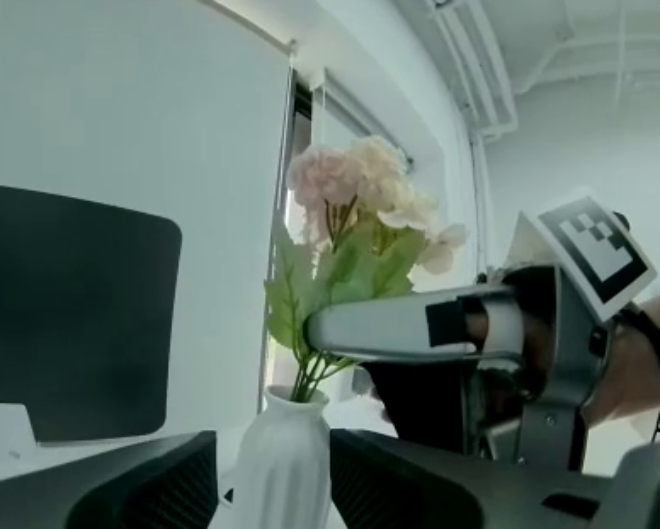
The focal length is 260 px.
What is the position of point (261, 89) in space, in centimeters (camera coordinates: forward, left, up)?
(58.9, 15.3, 45.0)

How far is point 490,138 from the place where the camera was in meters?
2.263

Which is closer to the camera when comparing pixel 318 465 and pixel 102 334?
pixel 318 465

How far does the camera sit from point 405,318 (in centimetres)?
11.2

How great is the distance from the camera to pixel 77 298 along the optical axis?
0.157 m

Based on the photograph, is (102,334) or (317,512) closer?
(317,512)

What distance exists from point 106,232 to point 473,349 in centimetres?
28.5

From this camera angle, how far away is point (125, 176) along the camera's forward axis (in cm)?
33.5

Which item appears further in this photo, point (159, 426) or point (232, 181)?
point (232, 181)

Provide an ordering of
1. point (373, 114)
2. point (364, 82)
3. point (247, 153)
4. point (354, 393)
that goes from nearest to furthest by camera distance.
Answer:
point (354, 393) < point (247, 153) < point (364, 82) < point (373, 114)

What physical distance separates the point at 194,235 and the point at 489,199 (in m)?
2.409

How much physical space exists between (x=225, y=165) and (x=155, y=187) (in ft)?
0.518

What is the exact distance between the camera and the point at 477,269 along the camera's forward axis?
2015 mm

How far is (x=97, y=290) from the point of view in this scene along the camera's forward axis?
6.78 inches

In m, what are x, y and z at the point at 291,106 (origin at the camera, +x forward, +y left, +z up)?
(0.736, 0.098, 0.484)

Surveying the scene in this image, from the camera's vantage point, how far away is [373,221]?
146 mm

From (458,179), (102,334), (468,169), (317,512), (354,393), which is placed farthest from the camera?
(468,169)

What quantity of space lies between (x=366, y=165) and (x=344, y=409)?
16.65 inches

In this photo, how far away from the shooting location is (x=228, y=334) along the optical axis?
0.459m

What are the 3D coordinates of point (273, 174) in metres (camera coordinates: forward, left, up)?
(0.594, 0.128, 0.217)

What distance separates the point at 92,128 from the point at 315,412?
512 millimetres

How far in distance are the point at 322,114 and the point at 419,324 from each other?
2.939 feet

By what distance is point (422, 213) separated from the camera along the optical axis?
5.94 inches
